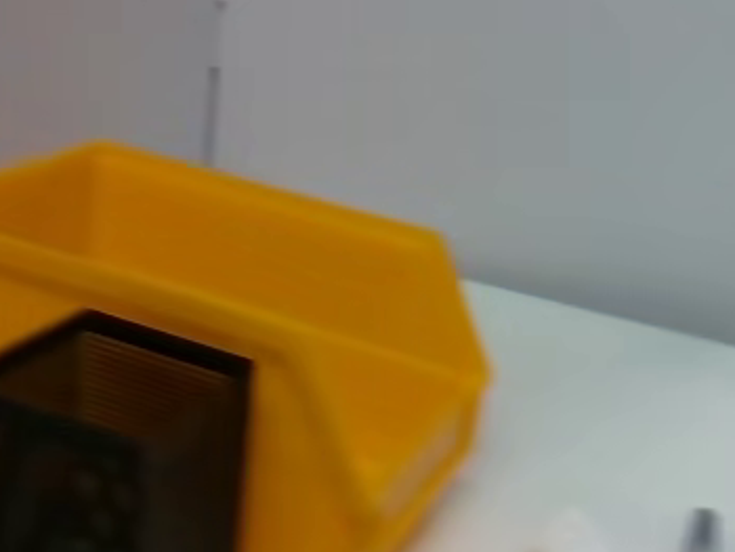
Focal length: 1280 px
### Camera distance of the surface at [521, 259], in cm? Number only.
87.4

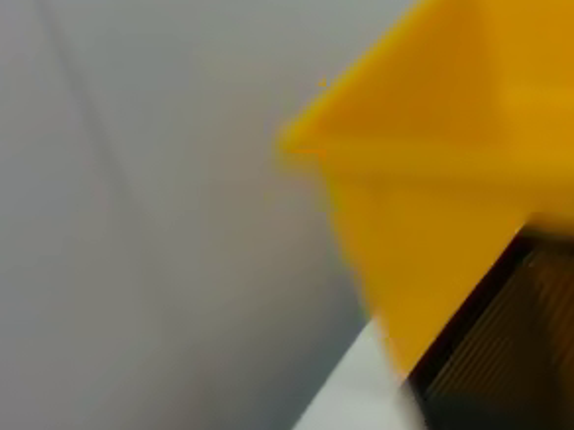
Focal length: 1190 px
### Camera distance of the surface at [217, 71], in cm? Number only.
49.3

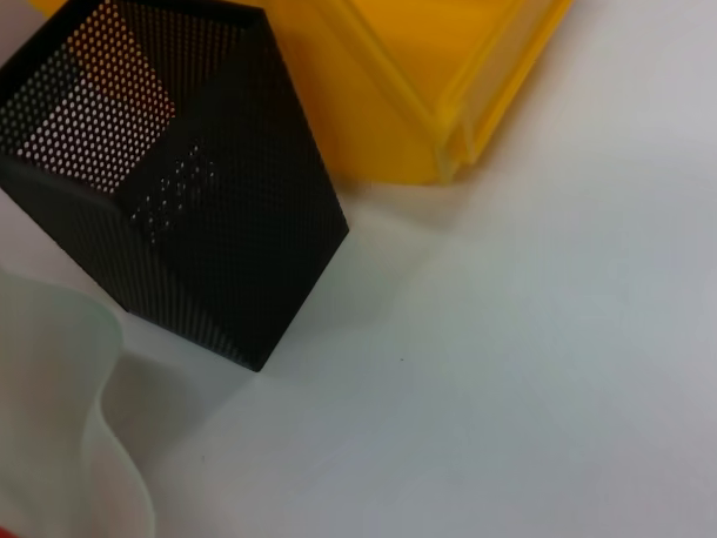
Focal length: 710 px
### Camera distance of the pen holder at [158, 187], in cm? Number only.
18.8

